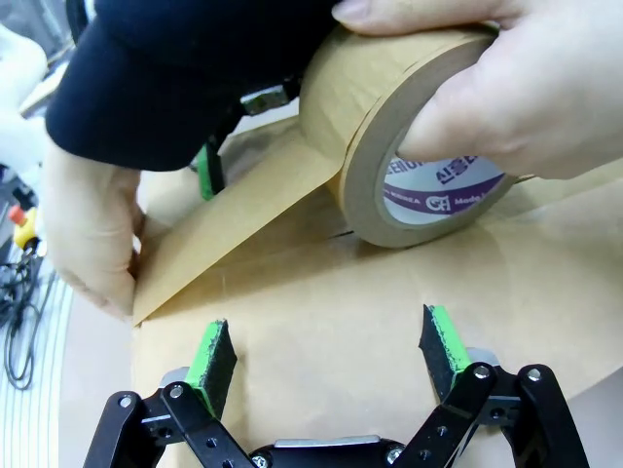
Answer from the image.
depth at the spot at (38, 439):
0.384 m.
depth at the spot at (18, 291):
0.563 m.
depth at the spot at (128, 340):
0.306 m.
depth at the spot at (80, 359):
0.303 m.
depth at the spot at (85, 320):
0.331 m.
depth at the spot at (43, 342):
0.498 m.
